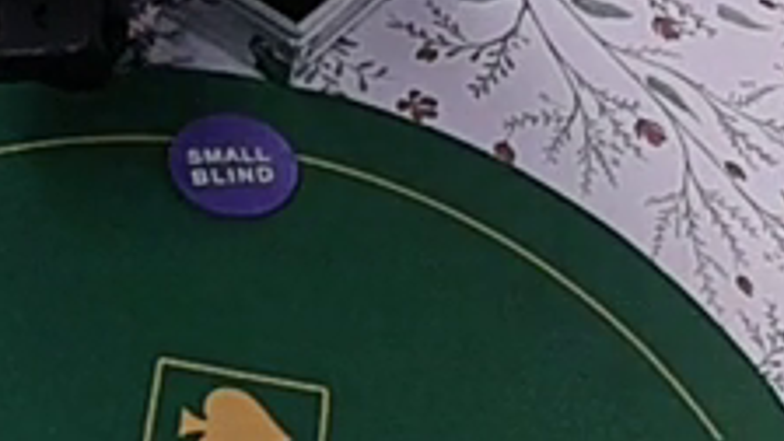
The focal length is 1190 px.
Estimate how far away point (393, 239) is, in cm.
42.4
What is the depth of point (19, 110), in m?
0.429
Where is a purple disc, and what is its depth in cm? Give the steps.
Position in the image: (236, 166)
Endpoints: (173, 168), (299, 168)
Size in the image = 299 - 173 = 126 px
True size ~ 4.6 cm
Distance from the camera = focal length * true size / size in the image = 1190 * 4.6 / 126 = 43.4 cm
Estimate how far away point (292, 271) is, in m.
0.408
